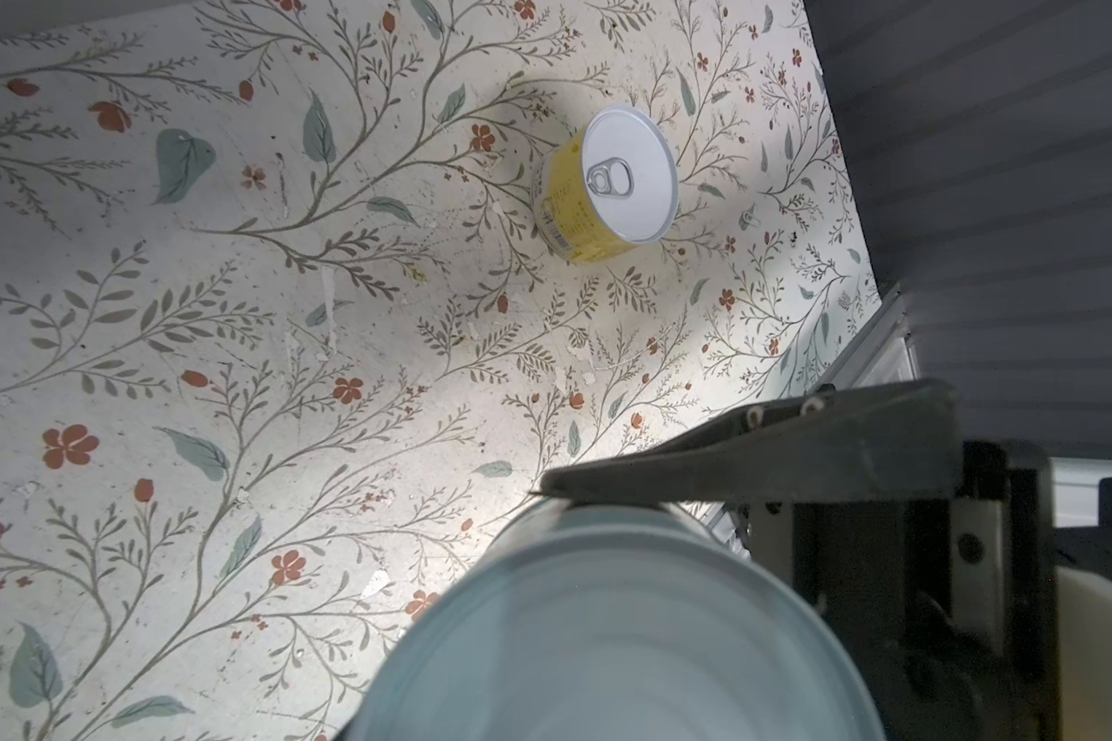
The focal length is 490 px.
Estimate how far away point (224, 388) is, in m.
0.23
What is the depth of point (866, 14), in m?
0.52
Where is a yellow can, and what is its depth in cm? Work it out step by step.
Position in the image: (608, 178)
Opposite edges: (533, 207), (675, 160)
Span in pixels = √((675 − 533)² + (207 − 160)²) = 150 px
True span ≈ 9.5 cm
Distance = focal length × true span / span in pixels = 490 × 9.5 / 150 = 31.0 cm
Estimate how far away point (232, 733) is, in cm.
23.5
